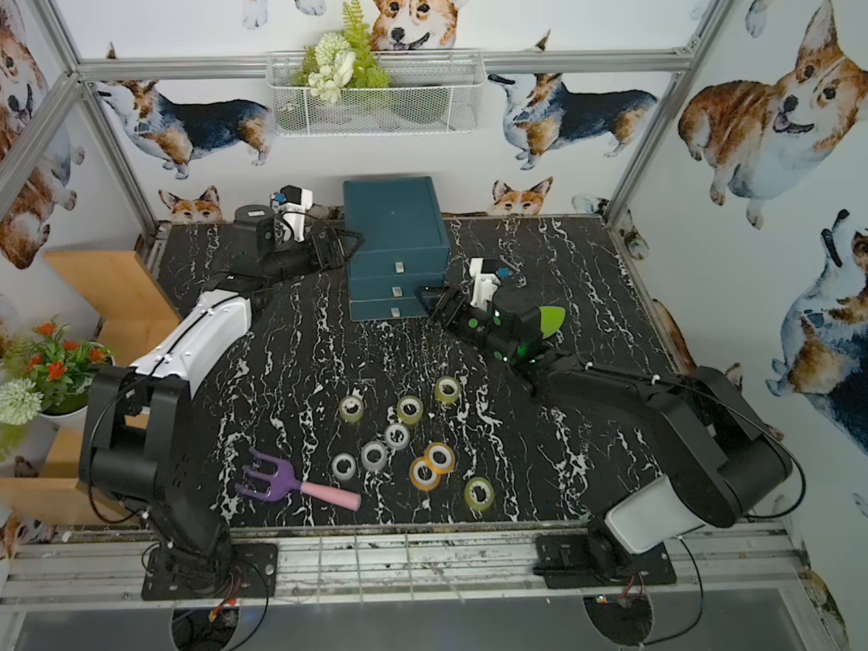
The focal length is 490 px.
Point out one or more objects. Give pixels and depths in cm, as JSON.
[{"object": "purple pink toy rake", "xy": [280, 483], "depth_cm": 83.8}, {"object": "green fern white flowers", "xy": [336, 62], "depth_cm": 80.8}]
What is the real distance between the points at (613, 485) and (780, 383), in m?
0.32
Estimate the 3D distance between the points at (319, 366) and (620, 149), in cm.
84.8
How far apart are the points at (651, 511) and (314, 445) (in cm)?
52.8
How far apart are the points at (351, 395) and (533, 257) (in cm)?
55.5
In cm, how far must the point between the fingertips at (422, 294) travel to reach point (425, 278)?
8.5
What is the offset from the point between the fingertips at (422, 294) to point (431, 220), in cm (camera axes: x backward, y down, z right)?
-6.3, -13.9, 2.4
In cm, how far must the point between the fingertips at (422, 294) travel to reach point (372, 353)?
20.0
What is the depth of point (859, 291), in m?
0.67
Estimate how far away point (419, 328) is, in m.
1.04
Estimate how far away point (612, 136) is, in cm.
110.9
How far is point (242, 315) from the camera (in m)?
0.63
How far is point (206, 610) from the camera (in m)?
0.73
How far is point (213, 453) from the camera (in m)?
0.87
